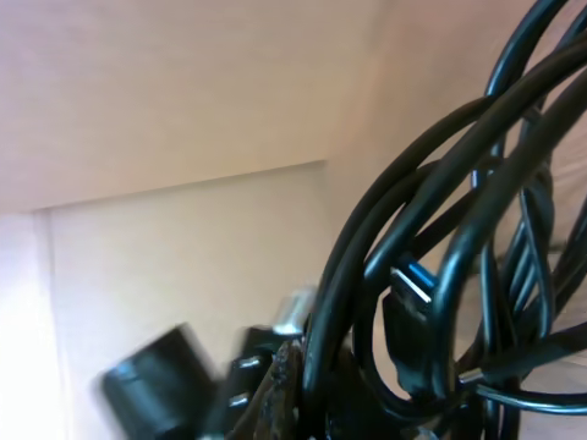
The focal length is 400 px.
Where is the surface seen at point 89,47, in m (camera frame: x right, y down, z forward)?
(-0.202, -0.173, 0.412)

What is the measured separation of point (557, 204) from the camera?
0.824 feet

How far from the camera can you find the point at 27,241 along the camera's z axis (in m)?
0.902

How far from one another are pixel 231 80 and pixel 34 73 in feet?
0.684

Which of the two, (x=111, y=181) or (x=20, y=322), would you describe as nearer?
(x=111, y=181)

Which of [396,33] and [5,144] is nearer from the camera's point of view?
[396,33]

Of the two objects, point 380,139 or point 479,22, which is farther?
point 380,139

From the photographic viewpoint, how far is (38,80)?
447 millimetres

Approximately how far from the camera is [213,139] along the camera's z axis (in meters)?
0.676

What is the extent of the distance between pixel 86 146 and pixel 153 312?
435 millimetres

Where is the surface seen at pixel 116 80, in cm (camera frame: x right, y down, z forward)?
(-20.2, -16.1, 47.1)

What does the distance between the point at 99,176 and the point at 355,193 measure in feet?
1.493

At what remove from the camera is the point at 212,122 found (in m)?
0.618

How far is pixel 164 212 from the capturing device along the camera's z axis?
3.063 ft

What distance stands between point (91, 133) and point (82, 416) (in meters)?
0.624

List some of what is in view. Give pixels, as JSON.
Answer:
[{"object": "small plug", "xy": [411, 287]}]

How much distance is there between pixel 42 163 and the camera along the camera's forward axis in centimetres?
63.2

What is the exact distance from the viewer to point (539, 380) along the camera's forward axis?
31.1 centimetres
